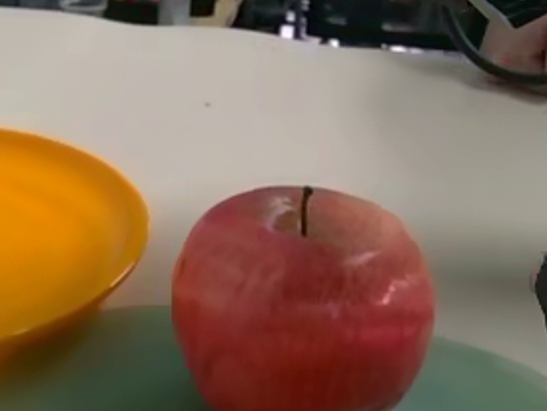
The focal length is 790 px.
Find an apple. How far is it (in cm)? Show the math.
Pixel: (302, 290)
Endpoints: (172, 314), (434, 314)
Apparent size = 434 - 172 = 262 px
Physical size ≈ 7.3 cm
Depth = focal length · physical size / apparent size = 790 · 7.3 / 262 = 22.0 cm
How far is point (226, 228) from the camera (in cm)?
22.8
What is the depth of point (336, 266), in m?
0.211
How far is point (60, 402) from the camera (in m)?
0.251
